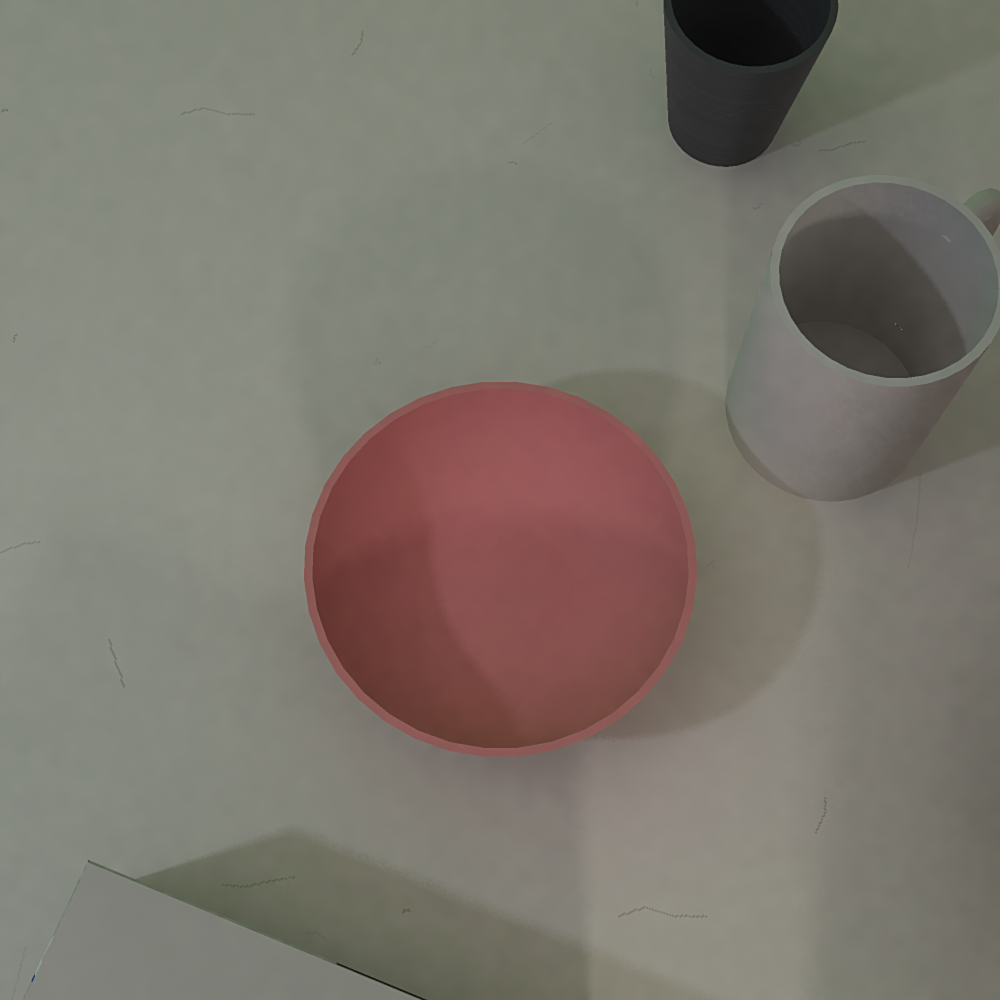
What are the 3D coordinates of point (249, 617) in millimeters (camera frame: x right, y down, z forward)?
(-95, 45, 597)

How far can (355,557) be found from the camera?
58.5 cm

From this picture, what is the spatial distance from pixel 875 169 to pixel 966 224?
139 mm

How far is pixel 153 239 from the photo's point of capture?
2.138ft

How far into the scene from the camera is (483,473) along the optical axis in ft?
1.98

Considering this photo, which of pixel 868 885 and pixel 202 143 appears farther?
pixel 202 143

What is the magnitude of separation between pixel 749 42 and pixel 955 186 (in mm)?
106

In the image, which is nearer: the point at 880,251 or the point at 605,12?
the point at 880,251

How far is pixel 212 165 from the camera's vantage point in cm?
66.4

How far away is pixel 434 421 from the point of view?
0.59 m

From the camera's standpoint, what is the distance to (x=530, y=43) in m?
0.68

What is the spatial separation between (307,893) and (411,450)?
166 mm

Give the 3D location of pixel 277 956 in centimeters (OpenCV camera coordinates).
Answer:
(-7.0, 14.4, 49.5)

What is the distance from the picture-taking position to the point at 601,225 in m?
0.65

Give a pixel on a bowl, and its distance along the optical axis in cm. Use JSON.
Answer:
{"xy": [500, 569], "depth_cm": 59.9}

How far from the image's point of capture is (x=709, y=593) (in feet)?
1.97

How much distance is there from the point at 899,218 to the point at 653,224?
0.13m

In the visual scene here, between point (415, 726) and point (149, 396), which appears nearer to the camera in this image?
point (415, 726)
